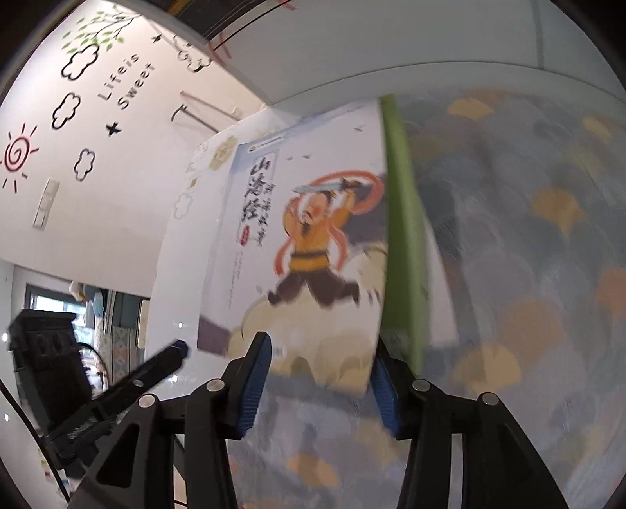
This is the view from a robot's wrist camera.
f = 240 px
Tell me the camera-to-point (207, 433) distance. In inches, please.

Around 2.2 inches.

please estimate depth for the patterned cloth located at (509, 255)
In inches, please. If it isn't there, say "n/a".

That's 5.5 inches.

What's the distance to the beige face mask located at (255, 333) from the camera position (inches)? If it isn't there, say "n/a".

n/a

